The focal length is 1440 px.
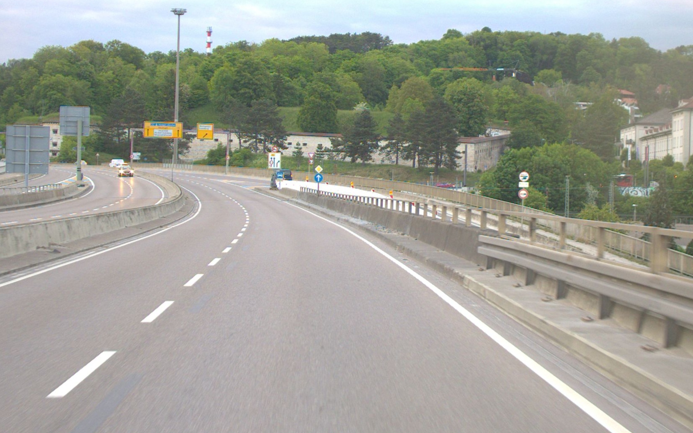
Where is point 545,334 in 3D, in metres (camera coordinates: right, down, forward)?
(2.13, 1.25, 15.45)

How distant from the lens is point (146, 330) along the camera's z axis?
15.6 m

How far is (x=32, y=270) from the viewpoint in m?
26.0

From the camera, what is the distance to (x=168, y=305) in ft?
61.1

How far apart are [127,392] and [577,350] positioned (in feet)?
15.1

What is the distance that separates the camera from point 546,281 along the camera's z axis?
19.6 meters

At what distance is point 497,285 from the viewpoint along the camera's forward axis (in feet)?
65.7

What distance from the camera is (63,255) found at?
99.3 feet

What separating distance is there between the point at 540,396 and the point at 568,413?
0.85 metres

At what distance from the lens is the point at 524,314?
55.9ft

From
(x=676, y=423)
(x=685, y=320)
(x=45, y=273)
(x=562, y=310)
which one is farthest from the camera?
(x=45, y=273)

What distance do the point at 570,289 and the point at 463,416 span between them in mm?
7660

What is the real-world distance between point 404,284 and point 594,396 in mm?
12154

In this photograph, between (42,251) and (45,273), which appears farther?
(42,251)

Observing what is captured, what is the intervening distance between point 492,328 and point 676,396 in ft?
20.4

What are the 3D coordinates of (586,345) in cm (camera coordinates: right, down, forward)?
(219, 117, 1319)

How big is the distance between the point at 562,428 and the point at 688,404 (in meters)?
0.90

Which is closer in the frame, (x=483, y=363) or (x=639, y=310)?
(x=483, y=363)

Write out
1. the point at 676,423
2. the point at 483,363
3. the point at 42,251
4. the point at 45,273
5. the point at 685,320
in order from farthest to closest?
the point at 42,251, the point at 45,273, the point at 483,363, the point at 685,320, the point at 676,423

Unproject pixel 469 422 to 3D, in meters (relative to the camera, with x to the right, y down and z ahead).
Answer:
(0.81, 1.35, 9.55)

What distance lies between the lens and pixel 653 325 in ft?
44.0

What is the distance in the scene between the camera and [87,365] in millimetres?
12442
